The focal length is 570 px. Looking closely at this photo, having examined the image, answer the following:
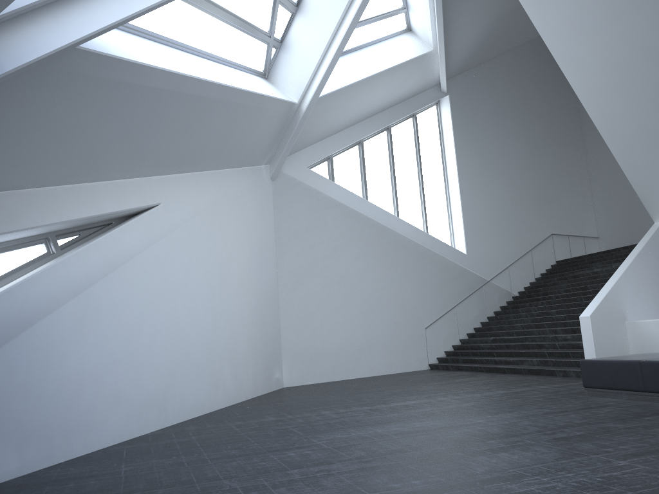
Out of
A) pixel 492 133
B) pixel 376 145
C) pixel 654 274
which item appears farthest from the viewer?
pixel 492 133

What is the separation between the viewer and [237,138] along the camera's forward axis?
39.8 ft

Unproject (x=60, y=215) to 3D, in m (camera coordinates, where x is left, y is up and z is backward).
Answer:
(3.46, 0.40, -7.35)

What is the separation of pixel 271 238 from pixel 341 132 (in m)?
4.43

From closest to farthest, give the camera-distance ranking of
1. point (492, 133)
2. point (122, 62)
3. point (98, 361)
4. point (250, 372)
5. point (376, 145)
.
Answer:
point (122, 62) < point (98, 361) < point (250, 372) < point (376, 145) < point (492, 133)

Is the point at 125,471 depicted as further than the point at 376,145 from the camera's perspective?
No

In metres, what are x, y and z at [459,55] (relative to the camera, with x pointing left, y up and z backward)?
(-4.48, 6.61, -19.71)

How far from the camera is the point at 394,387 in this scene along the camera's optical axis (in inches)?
500

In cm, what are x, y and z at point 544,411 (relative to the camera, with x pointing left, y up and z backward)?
(-291, -223, -771)

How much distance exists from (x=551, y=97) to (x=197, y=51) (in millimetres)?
18808

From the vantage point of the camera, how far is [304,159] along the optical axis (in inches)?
648

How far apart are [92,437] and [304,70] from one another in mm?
9538

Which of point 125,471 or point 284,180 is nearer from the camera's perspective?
point 125,471

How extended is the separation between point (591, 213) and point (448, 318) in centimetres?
1043

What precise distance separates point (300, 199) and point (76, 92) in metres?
9.84

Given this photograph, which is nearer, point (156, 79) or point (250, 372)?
point (156, 79)

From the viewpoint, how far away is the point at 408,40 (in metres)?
17.7

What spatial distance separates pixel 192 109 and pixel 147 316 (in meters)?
3.44

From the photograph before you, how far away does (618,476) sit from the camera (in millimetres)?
4324

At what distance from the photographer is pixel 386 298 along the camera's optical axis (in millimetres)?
17360

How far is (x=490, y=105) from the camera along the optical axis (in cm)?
2201

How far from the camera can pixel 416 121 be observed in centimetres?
2019

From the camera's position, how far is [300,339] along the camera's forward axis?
15.4 metres
